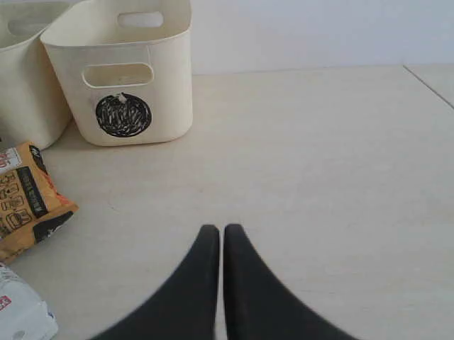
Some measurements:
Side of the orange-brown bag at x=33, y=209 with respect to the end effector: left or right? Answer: left
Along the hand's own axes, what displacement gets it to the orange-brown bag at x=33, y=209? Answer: left 17.3 cm; down 8.8 cm; forward 18.5 cm
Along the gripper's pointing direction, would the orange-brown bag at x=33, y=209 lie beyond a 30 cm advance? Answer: no
